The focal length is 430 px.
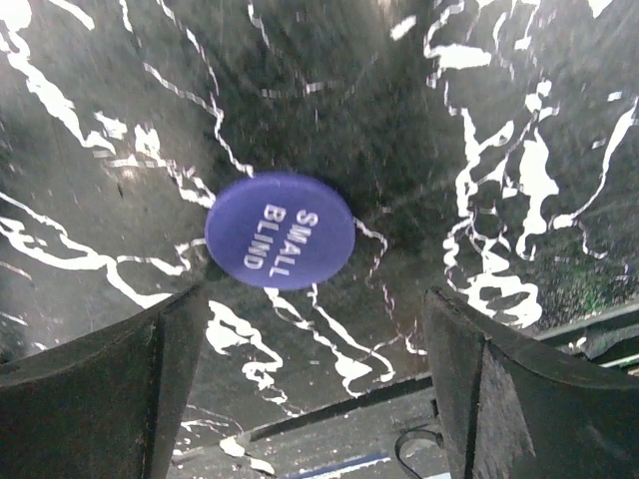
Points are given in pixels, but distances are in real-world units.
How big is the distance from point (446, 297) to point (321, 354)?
0.09 metres

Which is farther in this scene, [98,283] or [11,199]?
[98,283]

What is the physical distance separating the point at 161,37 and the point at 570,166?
0.12 m

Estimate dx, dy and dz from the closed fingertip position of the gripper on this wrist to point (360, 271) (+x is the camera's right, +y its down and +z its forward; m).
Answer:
(0.017, -0.007, 0.007)

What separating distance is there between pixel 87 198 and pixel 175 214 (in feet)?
0.08

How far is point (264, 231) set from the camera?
0.446 ft

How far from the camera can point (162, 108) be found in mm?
111

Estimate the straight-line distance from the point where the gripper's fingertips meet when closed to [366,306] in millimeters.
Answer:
31

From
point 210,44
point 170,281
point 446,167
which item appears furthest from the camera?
point 170,281

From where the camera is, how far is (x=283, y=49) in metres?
0.10

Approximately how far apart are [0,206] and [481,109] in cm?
14.2

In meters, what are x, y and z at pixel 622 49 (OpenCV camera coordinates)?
(0.075, -0.047, 0.103)

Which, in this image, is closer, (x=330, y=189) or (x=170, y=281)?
(x=330, y=189)

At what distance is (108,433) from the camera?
8.4 cm

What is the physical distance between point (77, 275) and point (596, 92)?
0.17 metres

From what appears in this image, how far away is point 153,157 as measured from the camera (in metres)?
0.12

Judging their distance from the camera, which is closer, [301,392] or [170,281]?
[170,281]

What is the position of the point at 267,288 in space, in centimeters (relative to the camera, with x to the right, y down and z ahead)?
(-1.9, 1.8, 16.1)

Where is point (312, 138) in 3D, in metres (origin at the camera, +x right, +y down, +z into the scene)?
(-0.002, -0.028, 0.118)

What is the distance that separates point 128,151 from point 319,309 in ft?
0.29

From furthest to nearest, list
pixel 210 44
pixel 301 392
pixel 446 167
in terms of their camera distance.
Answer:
pixel 301 392
pixel 446 167
pixel 210 44

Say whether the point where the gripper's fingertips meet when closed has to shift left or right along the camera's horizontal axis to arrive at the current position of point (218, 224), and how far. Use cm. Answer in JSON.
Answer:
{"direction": "left", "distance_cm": 2.9}

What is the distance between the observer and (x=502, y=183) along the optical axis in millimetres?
131

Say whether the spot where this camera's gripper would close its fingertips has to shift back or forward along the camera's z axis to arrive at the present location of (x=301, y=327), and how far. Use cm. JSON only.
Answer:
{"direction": "forward", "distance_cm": 2.9}

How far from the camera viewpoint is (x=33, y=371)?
76 mm

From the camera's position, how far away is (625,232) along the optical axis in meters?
0.15

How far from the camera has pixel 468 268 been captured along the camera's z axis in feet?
0.51
